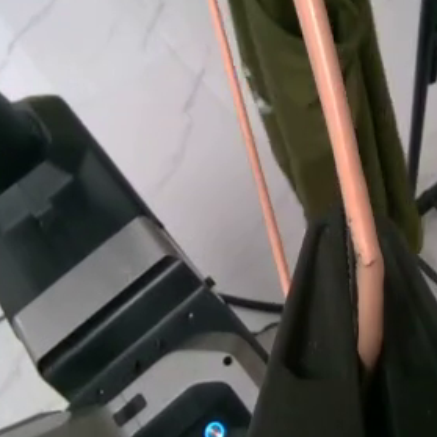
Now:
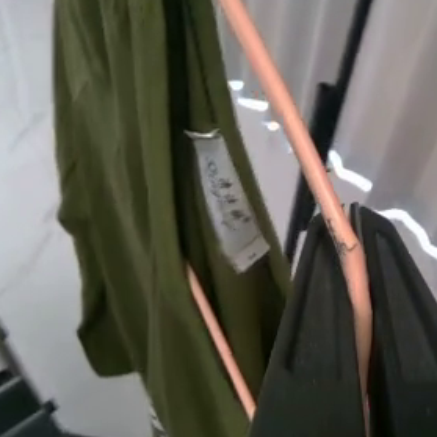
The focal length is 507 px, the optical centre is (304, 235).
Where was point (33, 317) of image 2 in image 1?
[192, 200]
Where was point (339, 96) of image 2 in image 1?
out of view
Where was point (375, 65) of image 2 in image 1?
out of view
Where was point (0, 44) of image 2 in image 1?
out of view
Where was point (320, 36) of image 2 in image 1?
out of view
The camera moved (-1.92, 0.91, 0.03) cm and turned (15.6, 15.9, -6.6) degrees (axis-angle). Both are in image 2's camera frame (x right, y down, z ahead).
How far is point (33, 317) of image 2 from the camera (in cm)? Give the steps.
Same point in image 1: (192, 200)
Lens distortion: small
Without the rotation = (192, 200) rotated by (-15.6, -15.9, 6.6) degrees = (24, 321)
Disparity in x = 24 - 33 = -9 px, too small to triangulate
Depth by eye ≈ 120.7 cm
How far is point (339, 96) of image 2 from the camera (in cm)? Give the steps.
Same point in image 1: out of view, so can't triangulate
Depth by eye ≈ 72.5 cm
